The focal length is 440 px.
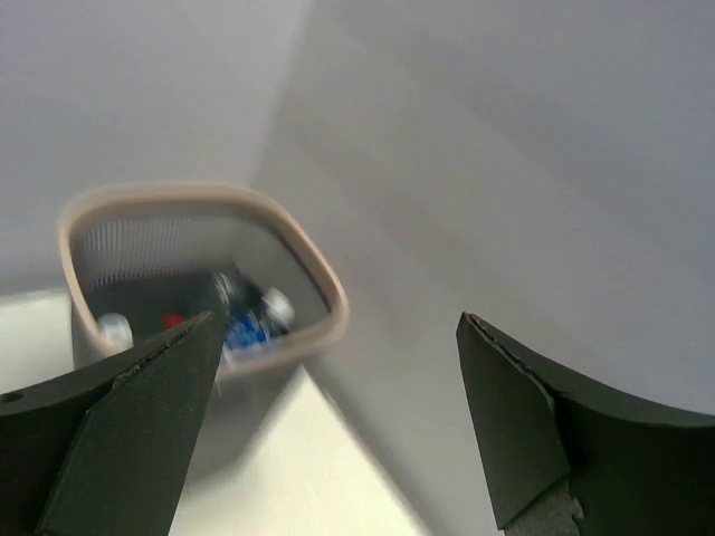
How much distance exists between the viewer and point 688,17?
375 mm

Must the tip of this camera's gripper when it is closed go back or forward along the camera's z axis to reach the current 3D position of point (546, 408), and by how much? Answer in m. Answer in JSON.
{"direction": "back", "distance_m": 0.068}

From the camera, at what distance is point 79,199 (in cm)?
64.9

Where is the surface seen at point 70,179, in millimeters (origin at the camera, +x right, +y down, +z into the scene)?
(-411, -137, 620)

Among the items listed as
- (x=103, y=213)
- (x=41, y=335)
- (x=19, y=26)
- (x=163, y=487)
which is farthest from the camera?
(x=41, y=335)

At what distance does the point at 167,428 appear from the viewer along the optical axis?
109mm

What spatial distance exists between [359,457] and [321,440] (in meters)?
0.066

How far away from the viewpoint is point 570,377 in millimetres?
91

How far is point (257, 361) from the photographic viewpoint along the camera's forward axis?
14.17 inches

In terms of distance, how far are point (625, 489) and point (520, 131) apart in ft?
1.600

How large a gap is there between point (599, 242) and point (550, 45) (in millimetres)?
212

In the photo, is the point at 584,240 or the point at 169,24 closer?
the point at 584,240

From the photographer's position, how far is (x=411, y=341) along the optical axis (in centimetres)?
63.3

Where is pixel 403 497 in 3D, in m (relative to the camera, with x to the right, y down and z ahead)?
(0.071, 0.344, 0.670)

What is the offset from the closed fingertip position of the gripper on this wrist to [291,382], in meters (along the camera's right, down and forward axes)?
(-0.060, 0.091, 0.286)

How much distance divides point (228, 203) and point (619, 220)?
0.423 metres

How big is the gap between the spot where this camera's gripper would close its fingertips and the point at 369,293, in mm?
533

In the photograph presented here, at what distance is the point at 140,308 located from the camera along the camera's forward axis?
0.541 meters

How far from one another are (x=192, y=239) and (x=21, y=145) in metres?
0.262

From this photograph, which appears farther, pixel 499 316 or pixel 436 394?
pixel 436 394

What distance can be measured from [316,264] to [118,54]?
378 millimetres

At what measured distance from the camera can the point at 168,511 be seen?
11.0 centimetres

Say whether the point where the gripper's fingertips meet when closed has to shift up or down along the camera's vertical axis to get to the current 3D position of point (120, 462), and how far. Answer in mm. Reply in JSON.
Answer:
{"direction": "down", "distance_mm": 21}

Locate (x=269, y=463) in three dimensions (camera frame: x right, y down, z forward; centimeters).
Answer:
(-12.6, 27.2, 62.5)

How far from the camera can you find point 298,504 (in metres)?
0.598

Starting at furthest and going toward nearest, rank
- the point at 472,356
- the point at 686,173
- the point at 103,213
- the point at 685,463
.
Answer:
the point at 103,213 → the point at 686,173 → the point at 472,356 → the point at 685,463

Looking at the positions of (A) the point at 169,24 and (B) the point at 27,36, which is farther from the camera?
(A) the point at 169,24
